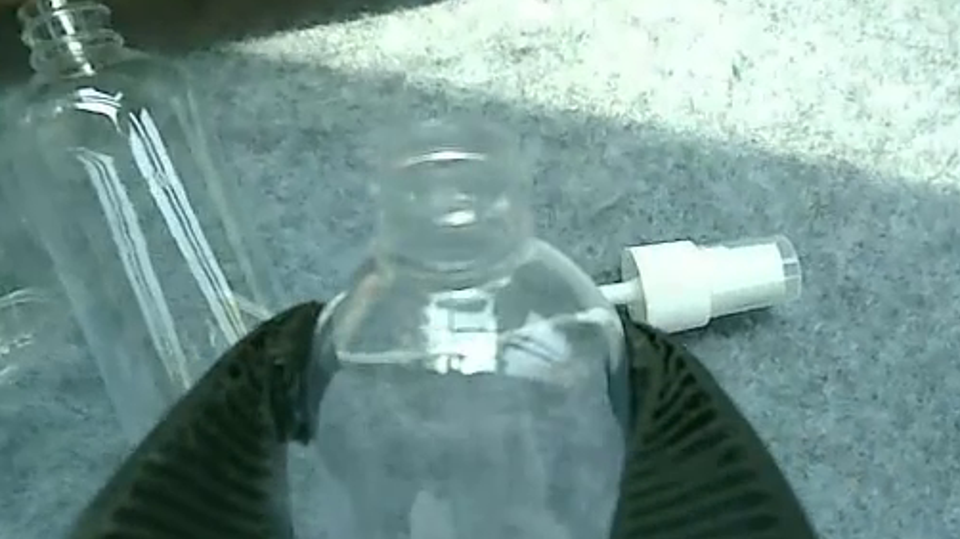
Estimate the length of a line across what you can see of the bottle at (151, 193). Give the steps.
Real span ≈ 4.4 cm
Endpoints: (40, 236), (214, 169)
Apparent span = sqrt((214 - 40)^2 + (236 - 169)^2) = 186 px
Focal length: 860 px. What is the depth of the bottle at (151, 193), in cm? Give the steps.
Distance from the camera = focal length * real span / apparent span = 860 * 4.4 / 186 = 20.3 cm
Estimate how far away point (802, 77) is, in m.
0.240
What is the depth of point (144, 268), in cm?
21.2
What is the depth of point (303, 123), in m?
0.220
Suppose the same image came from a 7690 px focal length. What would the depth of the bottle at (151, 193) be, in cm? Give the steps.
Distance from the camera = focal length * real span / apparent span = 7690 * 4.4 / 186 = 181.9 cm
